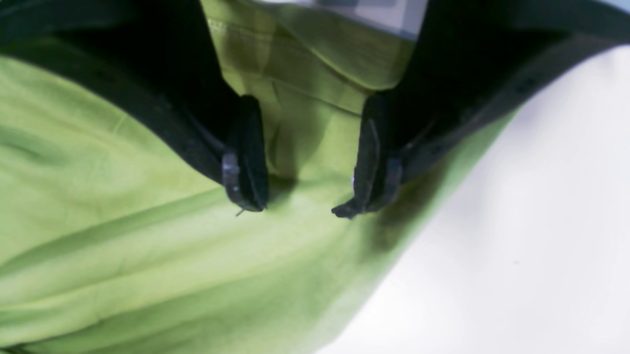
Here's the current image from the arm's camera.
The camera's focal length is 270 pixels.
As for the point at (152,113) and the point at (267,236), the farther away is the point at (267,236).
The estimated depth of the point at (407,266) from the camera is 13.2 centimetres.
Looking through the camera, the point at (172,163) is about 12.4 centimetres away.
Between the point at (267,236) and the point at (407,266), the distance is 7.0 centimetres.
